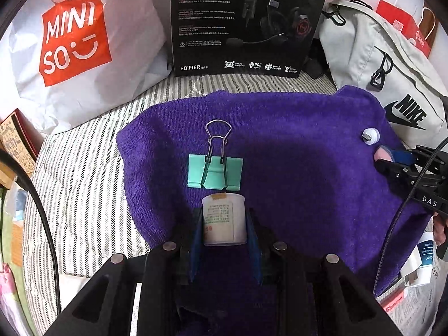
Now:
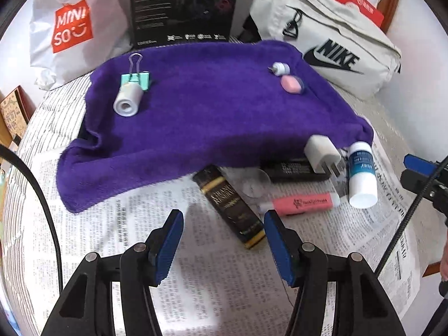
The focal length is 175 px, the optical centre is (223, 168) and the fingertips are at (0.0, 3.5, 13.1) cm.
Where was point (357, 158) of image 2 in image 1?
[424, 250]
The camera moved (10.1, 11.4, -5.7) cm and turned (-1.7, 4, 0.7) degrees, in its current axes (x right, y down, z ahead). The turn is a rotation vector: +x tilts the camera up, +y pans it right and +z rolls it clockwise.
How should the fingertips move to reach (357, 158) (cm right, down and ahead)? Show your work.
In image 1: (424, 250)
Lens distortion: too large to triangulate
Estimated depth: about 16.1 cm
Right of the camera: about 15.7 cm
Down from the camera: about -1.2 cm
From the fingertips = (right, down, depth) - fingertips = (15.7, -1.2, 16.1) - (0.0, 3.5, 13.1) = (15.7, -4.7, 3.0) cm
Between the fingers? no
